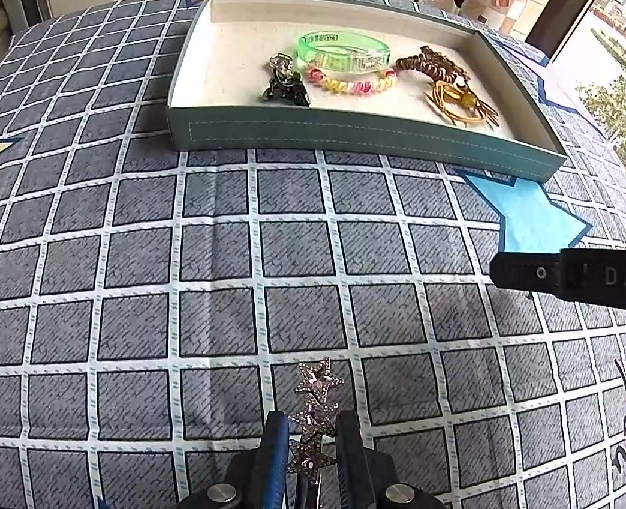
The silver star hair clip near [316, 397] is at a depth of 5 in.
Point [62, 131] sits 9 in from the camera.
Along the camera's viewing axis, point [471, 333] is 7 in out.
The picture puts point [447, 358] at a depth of 7 in.
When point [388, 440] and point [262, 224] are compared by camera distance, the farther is point [262, 224].
